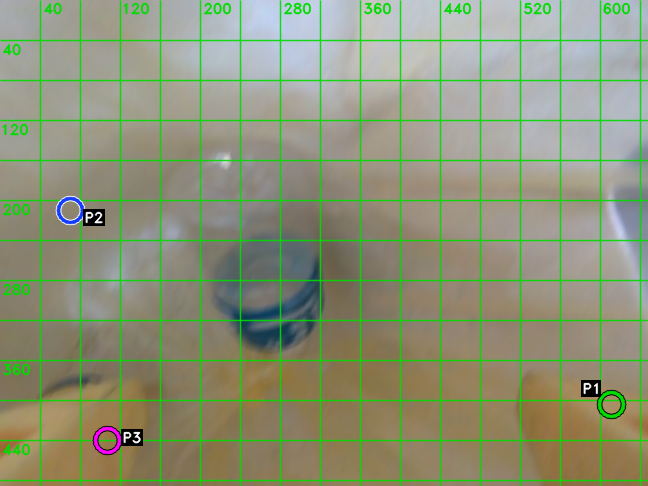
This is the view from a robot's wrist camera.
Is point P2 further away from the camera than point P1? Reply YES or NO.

YES

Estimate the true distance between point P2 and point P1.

0.310 m

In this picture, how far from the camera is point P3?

0.080 m

